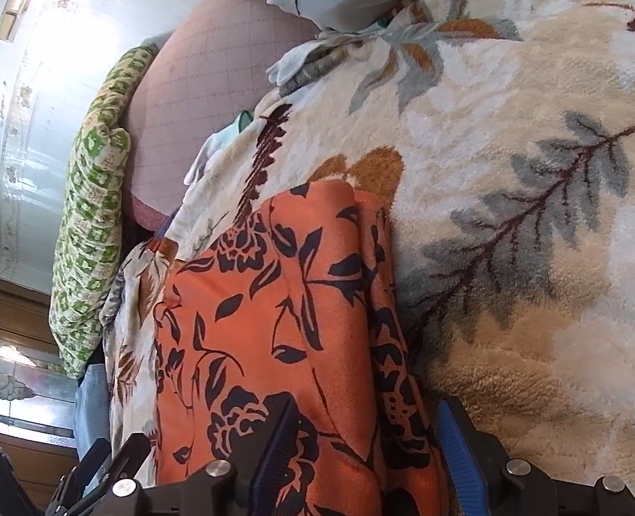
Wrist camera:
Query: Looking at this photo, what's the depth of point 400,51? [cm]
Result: Around 24.3cm.
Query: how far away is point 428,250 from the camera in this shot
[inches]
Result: It's roughly 6.5in from the lens.
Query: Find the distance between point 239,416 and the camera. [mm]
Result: It's about 146mm away.
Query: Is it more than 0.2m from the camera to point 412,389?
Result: No.
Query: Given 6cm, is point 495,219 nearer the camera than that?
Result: No.
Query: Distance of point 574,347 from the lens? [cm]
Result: Roughly 9.2cm.
